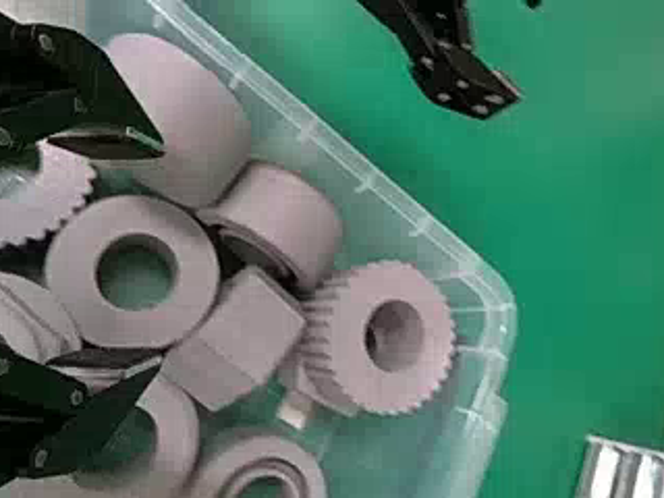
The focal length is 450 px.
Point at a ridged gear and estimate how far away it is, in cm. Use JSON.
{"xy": [395, 368], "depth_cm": 31.8}
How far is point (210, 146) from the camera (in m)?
0.24
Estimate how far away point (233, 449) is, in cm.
29.8
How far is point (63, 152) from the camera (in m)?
0.27
